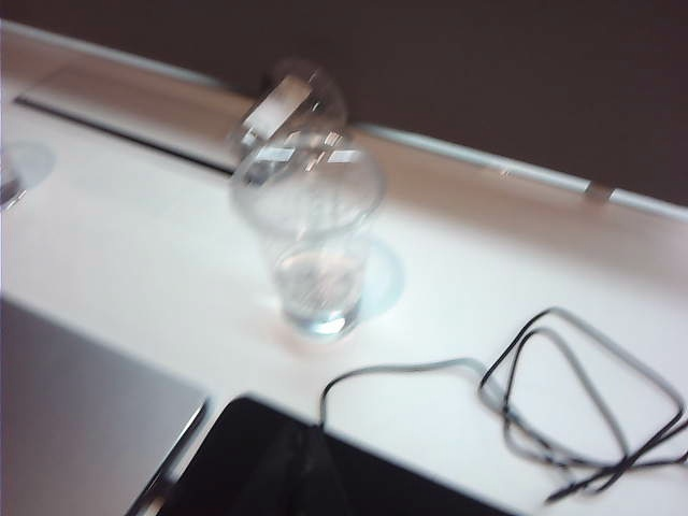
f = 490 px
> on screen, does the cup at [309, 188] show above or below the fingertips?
Above.
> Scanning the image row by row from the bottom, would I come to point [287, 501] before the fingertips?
Yes.
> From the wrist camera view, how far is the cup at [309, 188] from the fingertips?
217mm.
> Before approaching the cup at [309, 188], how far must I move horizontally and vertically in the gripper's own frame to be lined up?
Left by 21mm, down by 38mm.
